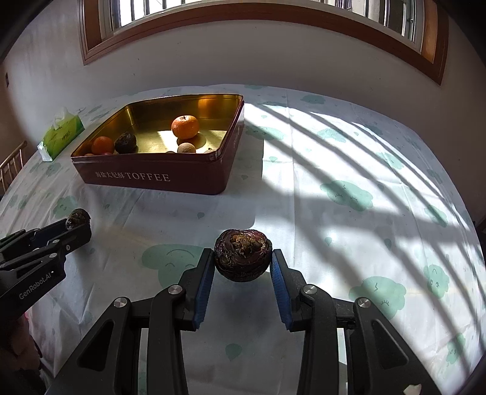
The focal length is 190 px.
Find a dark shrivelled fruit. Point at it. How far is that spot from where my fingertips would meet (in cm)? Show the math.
Where the fingertips would meet: at (243, 257), depth ≈ 12.9 cm
Dark shrivelled fruit: at (243, 252), depth ≈ 10.4 cm
Forward = object depth − fingertip depth = 10.4 − 12.9 = -2.5 cm
Right of the fingertips ≈ 0.0 cm
Down from the fingertips ≈ -1.0 cm
Straight-line distance = √(forward² + right² + down²) = √((-2.5)² + 0.0² + (-1.0)²) = 2.7 cm
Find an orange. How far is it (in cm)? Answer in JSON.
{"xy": [103, 144], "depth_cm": 21.4}
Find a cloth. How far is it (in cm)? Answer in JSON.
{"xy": [360, 207], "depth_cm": 18.2}
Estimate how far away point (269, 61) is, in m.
0.460
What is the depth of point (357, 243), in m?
0.154
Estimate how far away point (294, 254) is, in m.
0.150
